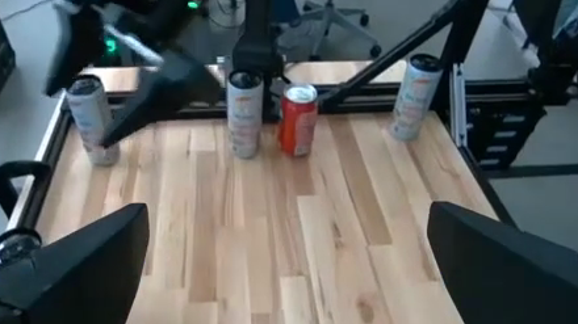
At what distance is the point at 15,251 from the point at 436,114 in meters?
0.765

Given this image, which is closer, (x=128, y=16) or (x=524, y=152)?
(x=128, y=16)

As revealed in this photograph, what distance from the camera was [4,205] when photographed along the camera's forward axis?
685mm

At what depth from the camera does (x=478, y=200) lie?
2.399 feet

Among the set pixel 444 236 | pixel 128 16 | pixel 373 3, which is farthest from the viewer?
pixel 373 3

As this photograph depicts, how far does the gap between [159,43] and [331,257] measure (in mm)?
417

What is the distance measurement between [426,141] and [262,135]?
0.310 m

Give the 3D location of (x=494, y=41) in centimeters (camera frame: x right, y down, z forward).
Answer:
(137.0, -81.2, 293.6)

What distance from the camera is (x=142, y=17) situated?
0.321 m

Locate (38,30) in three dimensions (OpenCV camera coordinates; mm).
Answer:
(-1605, -841, 2563)

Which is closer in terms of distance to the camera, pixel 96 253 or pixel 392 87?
pixel 96 253

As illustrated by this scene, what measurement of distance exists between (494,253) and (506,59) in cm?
307.4

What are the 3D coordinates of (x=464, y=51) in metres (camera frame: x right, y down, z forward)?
(0.318, -0.202, 0.796)

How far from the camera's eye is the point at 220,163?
0.743 metres

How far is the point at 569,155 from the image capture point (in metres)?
2.134

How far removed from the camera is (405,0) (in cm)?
306.8

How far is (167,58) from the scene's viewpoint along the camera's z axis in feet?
0.994

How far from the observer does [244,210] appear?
26.62 inches

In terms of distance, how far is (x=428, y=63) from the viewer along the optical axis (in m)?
0.725

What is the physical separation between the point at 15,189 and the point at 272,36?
50.1 centimetres

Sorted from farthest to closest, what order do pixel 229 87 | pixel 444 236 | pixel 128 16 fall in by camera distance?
pixel 229 87 → pixel 128 16 → pixel 444 236

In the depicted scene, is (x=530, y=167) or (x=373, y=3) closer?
(x=530, y=167)

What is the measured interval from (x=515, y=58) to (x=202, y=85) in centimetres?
296.1
